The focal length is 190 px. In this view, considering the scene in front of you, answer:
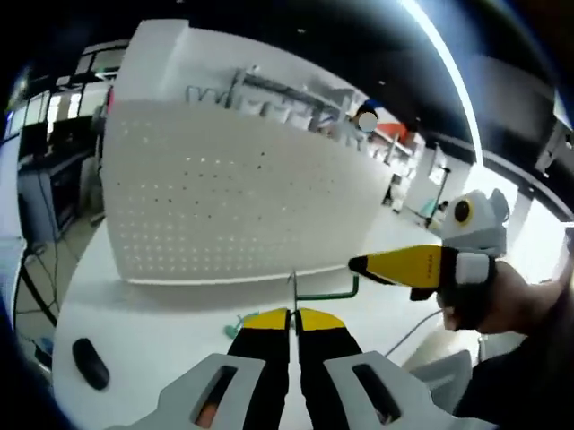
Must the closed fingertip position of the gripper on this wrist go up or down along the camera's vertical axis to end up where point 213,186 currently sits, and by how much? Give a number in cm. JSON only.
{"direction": "up", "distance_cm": 10.7}

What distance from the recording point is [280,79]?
227.1cm

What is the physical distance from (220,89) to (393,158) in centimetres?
361.7

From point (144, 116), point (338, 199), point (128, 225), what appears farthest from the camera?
point (338, 199)

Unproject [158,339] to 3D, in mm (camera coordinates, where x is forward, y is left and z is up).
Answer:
(231, 238, -217)

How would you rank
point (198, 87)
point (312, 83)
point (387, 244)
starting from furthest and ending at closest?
point (312, 83) > point (198, 87) > point (387, 244)

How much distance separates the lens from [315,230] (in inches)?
18.95

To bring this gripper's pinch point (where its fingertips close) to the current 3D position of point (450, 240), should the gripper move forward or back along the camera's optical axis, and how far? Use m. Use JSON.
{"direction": "forward", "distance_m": 0.021}

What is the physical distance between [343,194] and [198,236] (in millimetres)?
353

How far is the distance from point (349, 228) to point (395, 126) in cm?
417.9

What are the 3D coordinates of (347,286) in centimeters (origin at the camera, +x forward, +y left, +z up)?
(54.4, -17.7, -20.7)

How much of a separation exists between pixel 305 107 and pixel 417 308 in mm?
2947

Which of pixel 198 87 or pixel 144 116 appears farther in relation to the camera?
pixel 198 87

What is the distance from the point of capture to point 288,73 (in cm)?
225.5

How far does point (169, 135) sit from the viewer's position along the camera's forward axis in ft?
0.77

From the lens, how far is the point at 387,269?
99 mm

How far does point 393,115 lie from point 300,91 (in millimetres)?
2610

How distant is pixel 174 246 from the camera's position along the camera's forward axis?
1.068 ft

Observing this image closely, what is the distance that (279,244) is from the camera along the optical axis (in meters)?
0.45

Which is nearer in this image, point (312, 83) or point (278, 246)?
point (278, 246)

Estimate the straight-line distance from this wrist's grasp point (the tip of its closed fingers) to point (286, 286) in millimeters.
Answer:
378

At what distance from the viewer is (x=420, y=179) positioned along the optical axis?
4161 millimetres

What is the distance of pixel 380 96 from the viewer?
9.112ft

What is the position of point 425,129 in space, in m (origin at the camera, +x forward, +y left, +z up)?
(3.322, -3.235, 2.138)

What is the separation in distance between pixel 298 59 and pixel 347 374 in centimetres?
329.1

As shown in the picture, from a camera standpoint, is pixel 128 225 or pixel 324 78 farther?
pixel 324 78

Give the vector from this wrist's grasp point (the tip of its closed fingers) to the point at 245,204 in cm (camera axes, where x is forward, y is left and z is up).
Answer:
(23.3, 8.3, 7.8)
